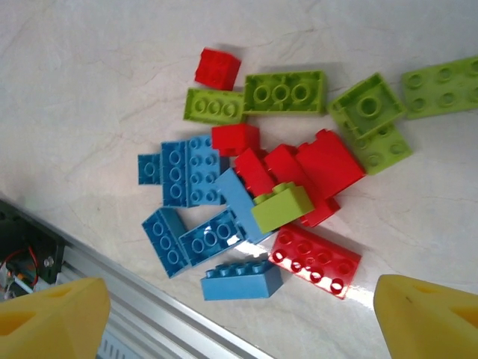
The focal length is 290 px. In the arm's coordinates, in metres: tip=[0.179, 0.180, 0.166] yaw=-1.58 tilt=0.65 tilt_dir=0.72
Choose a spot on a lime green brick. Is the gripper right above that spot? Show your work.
Lime green brick: pixel (279, 207)
Spot straight below the gripper: (329, 225)
Offset right in the picture ≈ -0.020 m
Offset up in the picture ≈ 0.018 m
Picture right, in the arm's axes = (cos(yaw), sin(yaw)) = (cos(-1.58), sin(-1.58)) = (-0.009, -1.000)
Picture up, in the arm's axes = (-sin(yaw), cos(yaw)) = (1.000, -0.009)
Move = offset right × picture right + offset up × picture up = -0.020 × (-0.009, -1.000) + 0.018 × (1.000, -0.009) = (0.018, 0.020) m
Goal = tip + move = (0.179, 0.180) + (0.018, 0.020) = (0.197, 0.200) m
Distance to move = √(0.018² + 0.020²) = 0.027 m
Lined up (within 0.02 m)? 0.027 ≥ 0.02, so no
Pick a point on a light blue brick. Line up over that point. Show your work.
Light blue brick: pixel (251, 280)
Spot straight below the gripper: (329, 225)
Offset right in the picture ≈ -0.057 m
Offset up in the picture ≈ -0.044 m
Picture right, in the arm's axes = (cos(yaw), sin(yaw)) = (cos(-1.58), sin(-1.58)) = (-0.009, -1.000)
Picture up, in the arm's axes = (-sin(yaw), cos(yaw)) = (1.000, -0.009)
Move = offset right × picture right + offset up × picture up = -0.057 × (-0.009, -1.000) + (-0.044) × (1.000, -0.009) = (-0.043, 0.057) m
Goal = tip + move = (0.179, 0.180) + (-0.043, 0.057) = (0.136, 0.237) m
Distance to move = √((-0.043)² + 0.057²) = 0.071 m
Lined up before moving (within 0.02 m)? 0.071 ≥ 0.02, so no
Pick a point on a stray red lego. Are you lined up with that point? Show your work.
Stray red lego: pixel (324, 263)
Spot straight below the gripper: (329, 225)
Offset right in the picture ≈ -0.001 m
Offset up in the picture ≈ -0.026 m
Picture right, in the arm's axes = (cos(yaw), sin(yaw)) = (cos(-1.58), sin(-1.58)) = (-0.009, -1.000)
Picture up, in the arm's axes = (-sin(yaw), cos(yaw)) = (1.000, -0.009)
Move = offset right × picture right + offset up × picture up = -0.001 × (-0.009, -1.000) + (-0.026) × (1.000, -0.009) = (-0.026, 0.001) m
Goal = tip + move = (0.179, 0.180) + (-0.026, 0.001) = (0.153, 0.181) m
Distance to move = √((-0.026)² + 0.001²) = 0.026 m
Lined up (within 0.02 m)? 0.026 ≥ 0.02, so no
